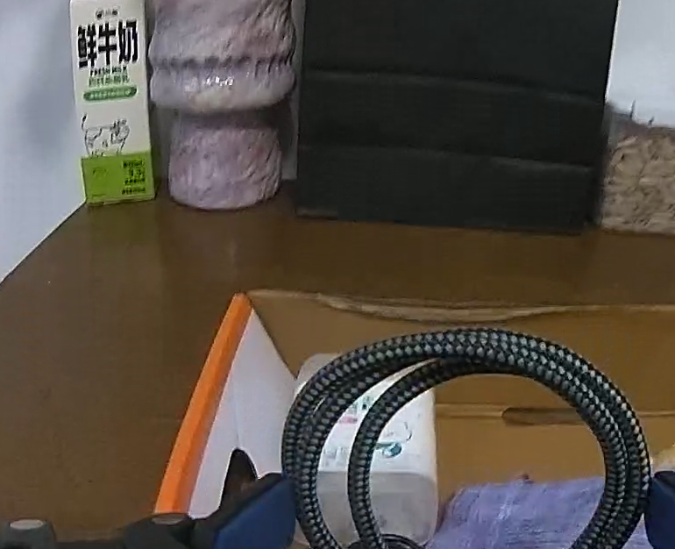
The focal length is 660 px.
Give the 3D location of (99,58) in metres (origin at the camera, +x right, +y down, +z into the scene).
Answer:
(-0.226, -0.197, 0.554)

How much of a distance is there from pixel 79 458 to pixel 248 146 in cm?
33.6

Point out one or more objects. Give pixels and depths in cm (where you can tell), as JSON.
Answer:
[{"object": "coiled braided cable", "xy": [470, 481]}, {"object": "milk carton", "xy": [112, 86], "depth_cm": 56.6}, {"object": "black paper bag", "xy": [465, 33], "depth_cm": 49.5}, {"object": "purple cloth", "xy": [549, 524], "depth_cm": 22.8}, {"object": "open orange-edged cardboard box", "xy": [198, 402], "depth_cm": 23.8}]

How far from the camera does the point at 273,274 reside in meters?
0.485

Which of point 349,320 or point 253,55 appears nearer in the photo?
point 349,320

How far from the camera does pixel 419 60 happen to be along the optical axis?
0.510 metres

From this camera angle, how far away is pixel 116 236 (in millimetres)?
549

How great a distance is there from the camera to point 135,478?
30.1cm

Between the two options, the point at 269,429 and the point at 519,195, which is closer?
the point at 269,429

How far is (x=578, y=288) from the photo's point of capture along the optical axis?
1.524 ft

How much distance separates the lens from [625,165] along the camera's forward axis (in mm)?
522

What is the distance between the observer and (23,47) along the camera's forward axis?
2.167 ft

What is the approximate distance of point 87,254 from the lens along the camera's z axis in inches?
20.41

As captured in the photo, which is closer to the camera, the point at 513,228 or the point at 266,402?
the point at 266,402

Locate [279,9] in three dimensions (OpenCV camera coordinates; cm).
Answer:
(-5.7, -22.4, 52.5)

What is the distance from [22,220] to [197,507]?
675 millimetres

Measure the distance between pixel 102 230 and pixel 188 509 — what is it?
16.28 inches

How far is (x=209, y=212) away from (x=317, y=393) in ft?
1.538
